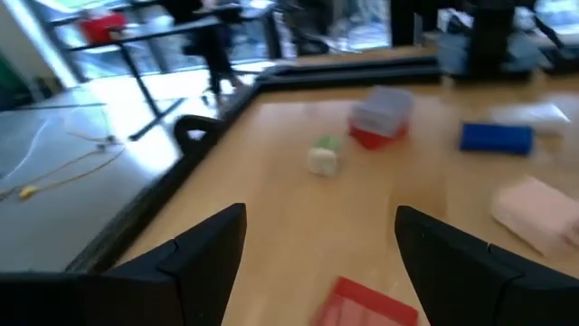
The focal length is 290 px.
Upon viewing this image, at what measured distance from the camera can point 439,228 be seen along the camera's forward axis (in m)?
0.084

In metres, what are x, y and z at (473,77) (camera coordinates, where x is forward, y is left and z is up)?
(0.407, -0.255, 0.124)

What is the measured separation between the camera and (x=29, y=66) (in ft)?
11.388

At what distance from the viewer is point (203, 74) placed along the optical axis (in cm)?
344.9

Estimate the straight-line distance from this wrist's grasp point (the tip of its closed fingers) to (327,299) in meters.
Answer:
0.126

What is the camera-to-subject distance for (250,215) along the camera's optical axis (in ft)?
0.968

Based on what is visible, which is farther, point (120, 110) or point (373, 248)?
point (120, 110)

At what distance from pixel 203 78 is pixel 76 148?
4.750ft

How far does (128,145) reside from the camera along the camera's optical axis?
2378mm

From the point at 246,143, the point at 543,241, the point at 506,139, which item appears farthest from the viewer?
the point at 246,143

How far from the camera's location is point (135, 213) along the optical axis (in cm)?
30.8

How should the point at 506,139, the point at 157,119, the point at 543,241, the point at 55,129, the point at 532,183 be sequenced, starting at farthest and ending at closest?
the point at 55,129
the point at 157,119
the point at 506,139
the point at 532,183
the point at 543,241

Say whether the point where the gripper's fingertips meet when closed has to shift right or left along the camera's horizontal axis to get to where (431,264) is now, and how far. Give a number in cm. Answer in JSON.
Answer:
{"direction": "right", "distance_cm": 2.9}

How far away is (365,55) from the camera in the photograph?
569 millimetres

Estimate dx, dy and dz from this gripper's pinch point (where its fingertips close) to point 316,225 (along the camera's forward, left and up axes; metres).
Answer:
(0.158, -0.012, -0.036)

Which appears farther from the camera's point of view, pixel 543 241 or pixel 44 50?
pixel 44 50

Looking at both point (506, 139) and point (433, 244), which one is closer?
point (433, 244)

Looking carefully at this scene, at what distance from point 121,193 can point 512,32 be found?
205.7 centimetres

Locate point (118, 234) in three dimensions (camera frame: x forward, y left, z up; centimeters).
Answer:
(29.0, 17.3, -6.9)

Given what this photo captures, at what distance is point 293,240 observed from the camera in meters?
0.259

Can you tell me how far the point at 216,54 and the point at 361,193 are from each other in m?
2.311

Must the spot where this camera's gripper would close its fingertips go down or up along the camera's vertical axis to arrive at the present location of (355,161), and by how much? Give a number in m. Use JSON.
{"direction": "up", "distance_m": 0.024}

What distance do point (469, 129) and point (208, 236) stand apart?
316 millimetres

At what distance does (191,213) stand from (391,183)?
0.694ft

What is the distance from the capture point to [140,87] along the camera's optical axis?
2591mm

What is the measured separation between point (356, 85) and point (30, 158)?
314.2cm

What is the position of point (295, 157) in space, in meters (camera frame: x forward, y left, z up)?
(0.359, -0.004, 0.011)
